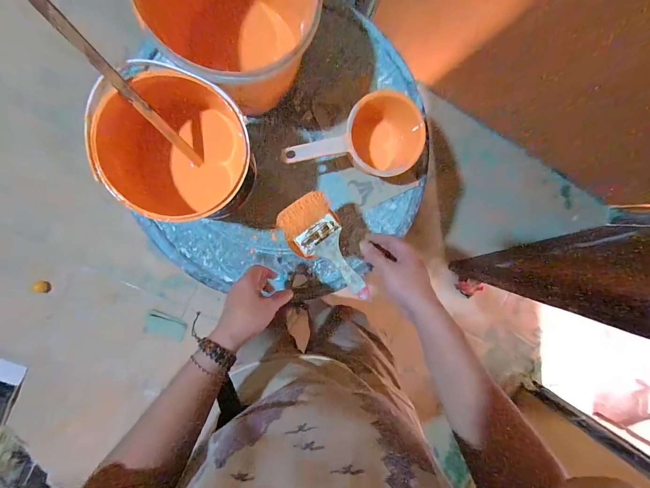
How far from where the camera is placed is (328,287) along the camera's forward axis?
0.592 m

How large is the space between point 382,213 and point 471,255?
844 mm

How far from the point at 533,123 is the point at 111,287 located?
5.218 ft

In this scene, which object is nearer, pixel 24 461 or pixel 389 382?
pixel 389 382

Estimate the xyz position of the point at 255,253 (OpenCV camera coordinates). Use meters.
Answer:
(-0.130, 0.017, 0.569)

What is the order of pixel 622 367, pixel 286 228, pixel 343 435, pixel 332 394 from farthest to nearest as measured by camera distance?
1. pixel 622 367
2. pixel 286 228
3. pixel 332 394
4. pixel 343 435

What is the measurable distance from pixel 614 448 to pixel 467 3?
1.550m

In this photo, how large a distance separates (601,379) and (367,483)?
6.456 feet

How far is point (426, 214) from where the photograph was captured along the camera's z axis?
1.323 meters

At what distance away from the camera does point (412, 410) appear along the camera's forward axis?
19.42 inches

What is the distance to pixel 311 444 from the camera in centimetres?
26.5

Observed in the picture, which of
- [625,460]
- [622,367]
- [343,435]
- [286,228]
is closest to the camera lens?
[343,435]

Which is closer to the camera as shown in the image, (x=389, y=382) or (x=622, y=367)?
(x=389, y=382)

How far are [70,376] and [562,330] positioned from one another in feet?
7.380

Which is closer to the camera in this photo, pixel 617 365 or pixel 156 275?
pixel 156 275

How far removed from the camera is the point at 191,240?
1.808 feet

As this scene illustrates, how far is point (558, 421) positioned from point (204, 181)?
1536mm

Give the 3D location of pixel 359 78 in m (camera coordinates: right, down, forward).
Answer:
(0.065, -0.314, 0.572)

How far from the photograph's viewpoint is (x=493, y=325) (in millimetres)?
1292

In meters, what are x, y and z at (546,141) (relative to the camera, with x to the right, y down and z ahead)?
(0.762, -0.354, 1.038)

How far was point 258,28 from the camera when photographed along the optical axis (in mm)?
522

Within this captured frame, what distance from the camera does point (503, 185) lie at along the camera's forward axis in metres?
1.211

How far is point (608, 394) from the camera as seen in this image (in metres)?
1.522
